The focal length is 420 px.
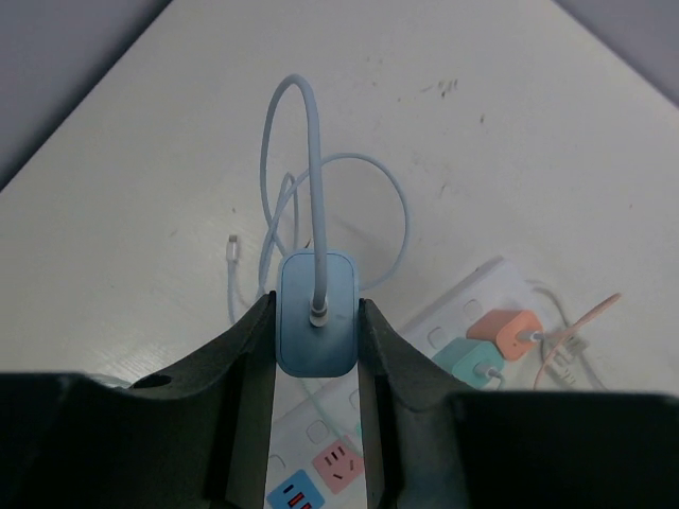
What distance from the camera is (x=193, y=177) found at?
13.90 inches

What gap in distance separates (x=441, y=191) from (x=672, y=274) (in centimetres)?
28.8

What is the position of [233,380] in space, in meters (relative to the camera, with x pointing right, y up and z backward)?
(-0.020, -0.024, -0.079)

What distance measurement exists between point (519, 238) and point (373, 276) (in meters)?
0.159

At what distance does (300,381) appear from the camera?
7.7 cm

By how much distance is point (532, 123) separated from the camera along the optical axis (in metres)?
0.434

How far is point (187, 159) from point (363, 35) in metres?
0.208

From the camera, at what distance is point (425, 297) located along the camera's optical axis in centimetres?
38.9

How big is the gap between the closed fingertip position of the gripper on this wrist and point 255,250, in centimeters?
22.1

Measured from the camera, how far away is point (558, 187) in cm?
43.4

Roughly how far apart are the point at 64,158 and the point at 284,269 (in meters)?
0.292

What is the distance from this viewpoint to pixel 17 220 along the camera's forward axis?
32.0 cm

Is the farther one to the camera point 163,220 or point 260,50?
point 260,50

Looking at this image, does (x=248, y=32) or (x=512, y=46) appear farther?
(x=512, y=46)

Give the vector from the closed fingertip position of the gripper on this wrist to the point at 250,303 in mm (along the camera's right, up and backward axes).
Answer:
(-68, -22, -204)

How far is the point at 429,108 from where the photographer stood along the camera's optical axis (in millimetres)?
409

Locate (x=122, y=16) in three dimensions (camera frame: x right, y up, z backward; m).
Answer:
(-0.178, 0.199, -0.340)

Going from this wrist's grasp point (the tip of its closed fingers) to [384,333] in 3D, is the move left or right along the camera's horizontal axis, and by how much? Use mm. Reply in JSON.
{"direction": "right", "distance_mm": 18}

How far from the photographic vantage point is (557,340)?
1.332ft

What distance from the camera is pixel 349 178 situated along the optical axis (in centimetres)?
38.4

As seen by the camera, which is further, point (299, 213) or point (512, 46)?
point (512, 46)

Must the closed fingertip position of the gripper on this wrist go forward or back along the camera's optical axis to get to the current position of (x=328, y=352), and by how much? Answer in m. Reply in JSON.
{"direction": "back", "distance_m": 0.056}

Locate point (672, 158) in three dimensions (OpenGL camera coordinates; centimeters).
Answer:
(38.5, 11.4, -47.3)

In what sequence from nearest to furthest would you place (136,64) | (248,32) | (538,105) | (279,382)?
1. (279,382)
2. (136,64)
3. (248,32)
4. (538,105)

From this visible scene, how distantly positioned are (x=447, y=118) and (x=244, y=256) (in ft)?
0.789

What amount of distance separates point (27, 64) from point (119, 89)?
70 mm

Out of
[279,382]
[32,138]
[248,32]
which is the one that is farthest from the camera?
[248,32]
